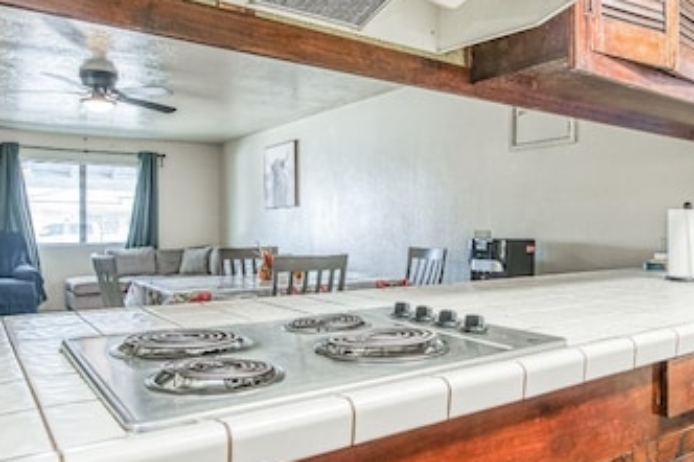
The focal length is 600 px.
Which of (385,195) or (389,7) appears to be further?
(385,195)

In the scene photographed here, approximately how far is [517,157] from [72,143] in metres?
5.93

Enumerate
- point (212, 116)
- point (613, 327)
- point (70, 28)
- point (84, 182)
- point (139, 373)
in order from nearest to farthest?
point (139, 373)
point (613, 327)
point (70, 28)
point (212, 116)
point (84, 182)

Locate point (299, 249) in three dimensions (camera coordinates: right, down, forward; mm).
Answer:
(-475, 186, 6303)

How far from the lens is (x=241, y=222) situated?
307 inches

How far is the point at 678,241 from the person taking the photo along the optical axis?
7.32 ft

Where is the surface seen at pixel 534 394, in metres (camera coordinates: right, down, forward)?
(0.31, 0.26, 0.97)

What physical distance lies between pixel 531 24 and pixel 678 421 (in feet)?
3.09

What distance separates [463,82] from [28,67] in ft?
12.7

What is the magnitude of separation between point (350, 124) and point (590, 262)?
9.23 ft

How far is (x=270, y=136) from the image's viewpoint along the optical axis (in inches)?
275

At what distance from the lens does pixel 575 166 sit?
130 inches

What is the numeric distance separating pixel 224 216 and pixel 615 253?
6.15m

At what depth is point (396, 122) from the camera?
4819 mm

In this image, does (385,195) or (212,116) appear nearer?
(385,195)

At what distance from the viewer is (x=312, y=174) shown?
19.9ft

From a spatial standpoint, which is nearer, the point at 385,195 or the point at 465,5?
the point at 465,5

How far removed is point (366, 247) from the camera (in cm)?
519

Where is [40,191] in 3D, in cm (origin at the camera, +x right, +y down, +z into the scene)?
(-370, -50, 747)

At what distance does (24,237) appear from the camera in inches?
281

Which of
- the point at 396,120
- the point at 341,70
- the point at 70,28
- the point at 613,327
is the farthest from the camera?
the point at 396,120

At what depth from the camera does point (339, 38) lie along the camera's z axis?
4.69 feet

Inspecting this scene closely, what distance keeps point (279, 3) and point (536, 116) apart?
103 inches
